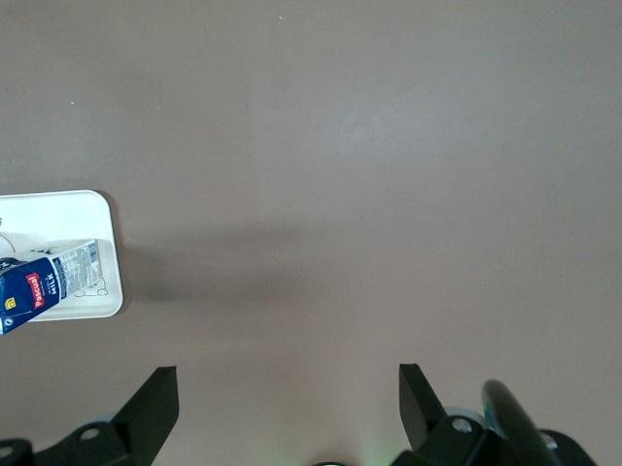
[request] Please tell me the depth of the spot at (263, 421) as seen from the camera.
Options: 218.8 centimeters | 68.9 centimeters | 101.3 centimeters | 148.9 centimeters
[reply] 68.9 centimeters
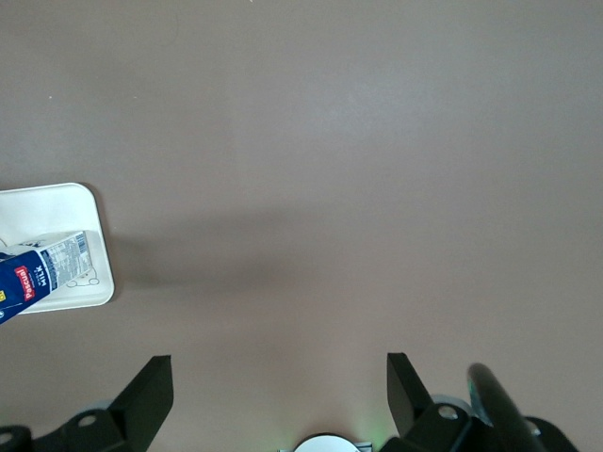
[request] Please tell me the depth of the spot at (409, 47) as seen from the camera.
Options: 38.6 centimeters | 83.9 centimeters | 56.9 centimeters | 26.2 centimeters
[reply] 56.9 centimeters
